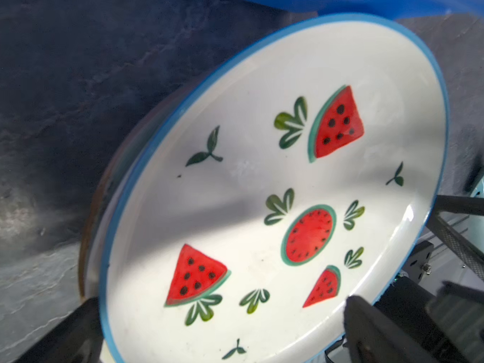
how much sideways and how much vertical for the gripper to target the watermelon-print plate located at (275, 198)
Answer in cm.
3.1 cm to the right and 2.1 cm up

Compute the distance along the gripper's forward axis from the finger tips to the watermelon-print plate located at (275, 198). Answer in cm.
~4.5 cm

